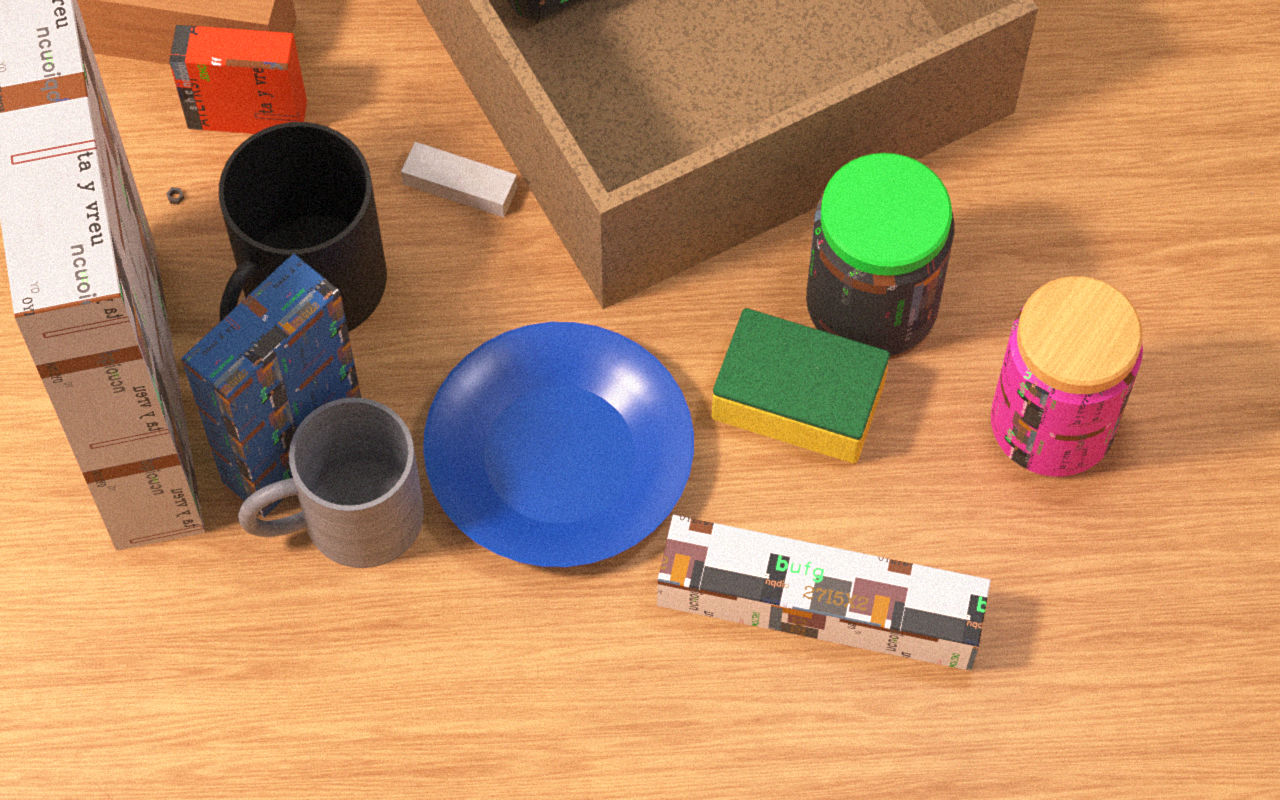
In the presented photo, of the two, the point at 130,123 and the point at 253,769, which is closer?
the point at 253,769

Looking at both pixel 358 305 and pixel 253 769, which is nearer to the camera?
pixel 253 769

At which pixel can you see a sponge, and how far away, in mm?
[799,385], 1670 mm

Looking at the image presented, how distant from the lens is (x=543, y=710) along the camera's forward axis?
162.4cm

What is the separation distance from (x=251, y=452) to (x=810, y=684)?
0.350 meters

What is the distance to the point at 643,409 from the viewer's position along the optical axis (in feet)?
5.569

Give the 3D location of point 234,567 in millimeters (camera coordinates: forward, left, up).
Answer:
(1663, 241, -99)

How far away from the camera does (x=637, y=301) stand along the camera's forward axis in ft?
5.712

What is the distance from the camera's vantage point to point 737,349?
1.681 m

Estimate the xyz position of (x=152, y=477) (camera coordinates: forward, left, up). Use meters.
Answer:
(1.591, 0.277, -0.044)

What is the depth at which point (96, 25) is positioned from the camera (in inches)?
70.42

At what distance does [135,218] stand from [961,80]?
0.508 m

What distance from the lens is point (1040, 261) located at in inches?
69.02

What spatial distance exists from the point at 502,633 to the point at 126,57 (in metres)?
0.472

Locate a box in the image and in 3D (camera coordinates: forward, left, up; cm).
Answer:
(90,277), at (140.6, 27.6, 6.2)

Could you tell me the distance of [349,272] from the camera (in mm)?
1672

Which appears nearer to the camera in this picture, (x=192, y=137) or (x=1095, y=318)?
(x=1095, y=318)

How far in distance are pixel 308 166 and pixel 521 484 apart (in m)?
0.235

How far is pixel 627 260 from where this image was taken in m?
1.699
